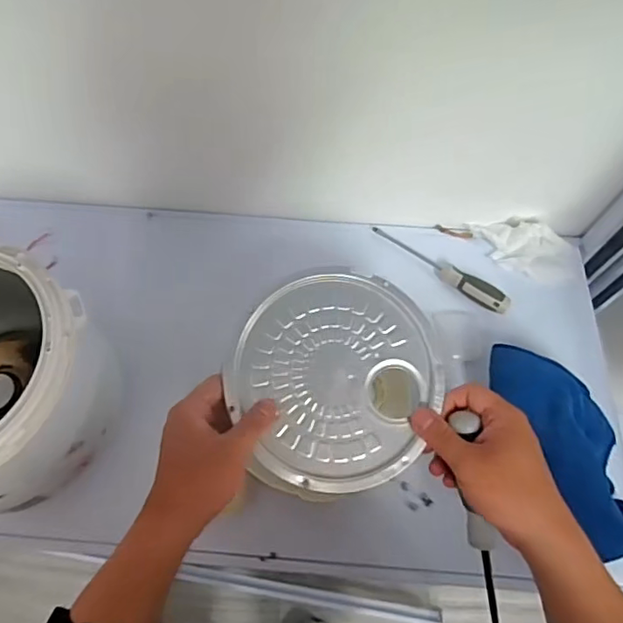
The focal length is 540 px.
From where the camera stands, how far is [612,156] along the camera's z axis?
23.46 inches

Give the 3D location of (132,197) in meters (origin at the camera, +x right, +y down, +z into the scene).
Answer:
(-0.237, -0.152, 0.690)

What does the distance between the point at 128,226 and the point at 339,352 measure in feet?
1.185

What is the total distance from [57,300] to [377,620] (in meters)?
1.207

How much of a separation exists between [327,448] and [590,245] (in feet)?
1.527

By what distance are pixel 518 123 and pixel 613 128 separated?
0.325 feet

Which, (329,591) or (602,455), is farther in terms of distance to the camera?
(329,591)

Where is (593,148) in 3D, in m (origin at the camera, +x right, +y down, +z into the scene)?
(0.316, -0.184, 0.602)

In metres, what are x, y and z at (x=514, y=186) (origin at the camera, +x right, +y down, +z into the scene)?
(0.254, -0.159, 0.676)

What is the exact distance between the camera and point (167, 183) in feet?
2.245

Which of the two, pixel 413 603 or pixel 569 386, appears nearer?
pixel 569 386

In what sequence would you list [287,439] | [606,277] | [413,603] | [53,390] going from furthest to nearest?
[413,603]
[606,277]
[287,439]
[53,390]

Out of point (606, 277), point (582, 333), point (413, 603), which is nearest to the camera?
point (582, 333)

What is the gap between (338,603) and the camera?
1.370 metres

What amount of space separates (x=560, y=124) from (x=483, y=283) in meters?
0.201

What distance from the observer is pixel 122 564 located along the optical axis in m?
0.392

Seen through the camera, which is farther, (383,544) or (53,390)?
(383,544)

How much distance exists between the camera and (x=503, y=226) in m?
0.697

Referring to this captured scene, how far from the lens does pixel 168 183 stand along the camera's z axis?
0.685 metres

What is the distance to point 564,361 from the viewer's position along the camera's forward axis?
65.0 cm

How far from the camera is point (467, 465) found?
0.429m

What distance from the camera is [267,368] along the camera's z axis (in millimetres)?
474

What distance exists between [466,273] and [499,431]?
273 mm
